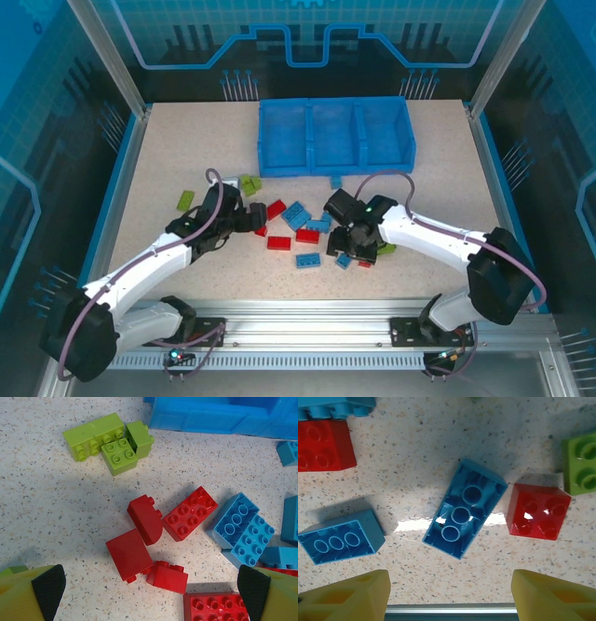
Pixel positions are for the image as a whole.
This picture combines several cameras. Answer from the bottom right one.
Compute the x-y correction (gripper frame, no approach) needed to point the gripper at the red square brick located at 538,511.
Answer: Right 0.056 m, up 0.021 m
For a student exercise: find the displacement, in the gripper frame, from the fingertips to the upside-down blue brick located at 464,509.
Answer: Right 0.010 m, up 0.018 m, forward 0.045 m
Give the along-axis distance from the fingertip plane to the red square brick located at 538,511.
Answer: 0.035 m
